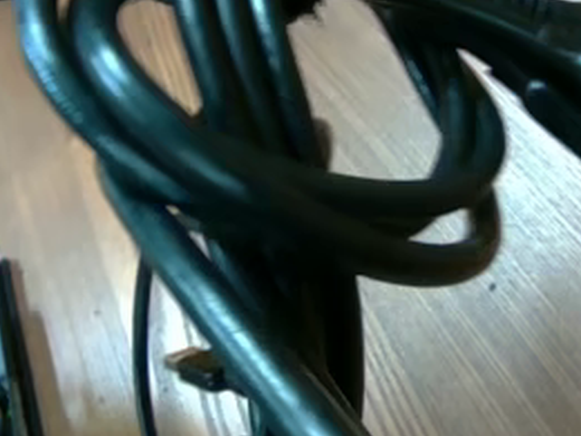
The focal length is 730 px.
<question>does the camera sit more than 430 millimetres from the surface at column 14, row 215</question>
<answer>yes</answer>
<question>Quick check: how far is the surface at column 155, row 247 from the surface at column 474, row 403, in mm? Roughly is fine.</question>
<answer>approx. 279 millimetres</answer>
<question>how far away is the surface at column 284, row 396 from the camera in this shot
(Unit: mm) Roughly is fine.</question>
<answer>approx. 81 millimetres</answer>
<question>Judge whether the surface at column 474, row 403 lies more than 500 millimetres away from the camera.</question>
<answer>no</answer>
<question>what is distance of the surface at column 575, row 32 to the camera
(Unit: mm) Roughly is fine.</question>
<answer>approx. 126 millimetres</answer>
